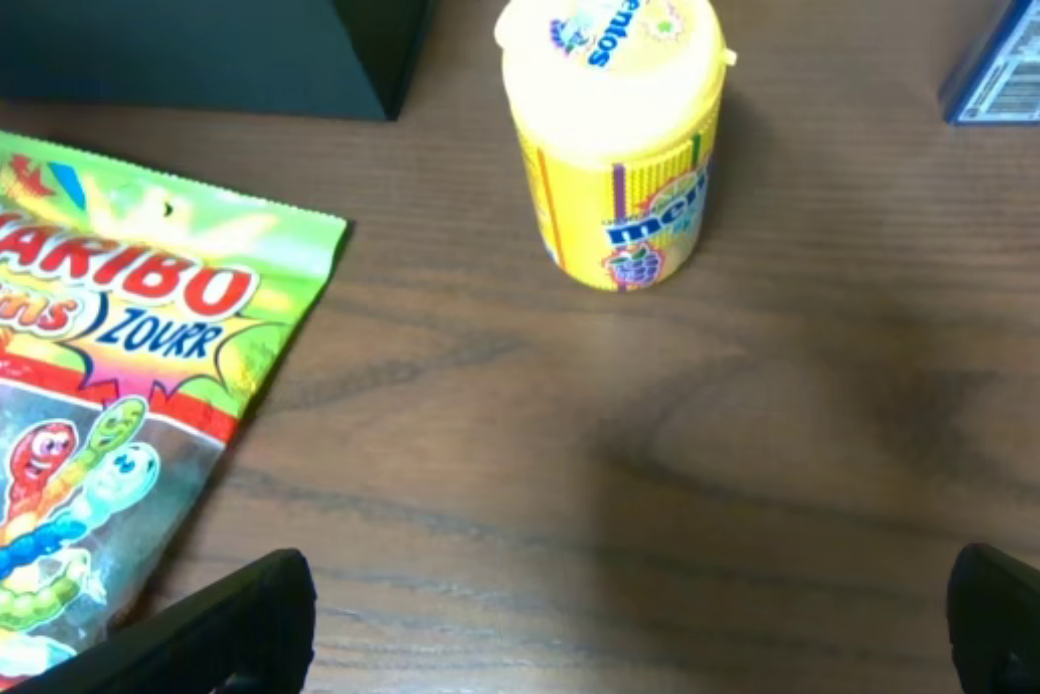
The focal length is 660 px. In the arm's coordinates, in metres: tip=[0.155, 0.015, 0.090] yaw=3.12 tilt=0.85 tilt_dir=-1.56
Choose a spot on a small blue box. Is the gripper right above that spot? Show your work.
Small blue box: pixel (1020, 69)
Where the gripper would land: (630, 624)
Error right in the picture ≈ 0.136 m
Error up in the picture ≈ 0.179 m
Picture right, in the arm's axes = (cos(yaw), sin(yaw)) = (cos(3.12), sin(3.12)) = (-1.000, 0.022)
Picture up, in the arm's axes = (-sin(yaw), cos(yaw)) = (-0.022, -1.000)
Move = error right * picture right + error up * picture up = 0.136 * (-1.000, 0.022) + 0.179 * (-0.022, -1.000) = (-0.140, -0.176) m
Goal = tip + move = (0.155, 0.015) + (-0.140, -0.176) = (0.015, -0.161) m
Length of the move = sqrt((-0.140)^2 + (-0.176)^2) = 0.225 m
Lined up (within 0.02 m)? 0.225 >= 0.02, so no
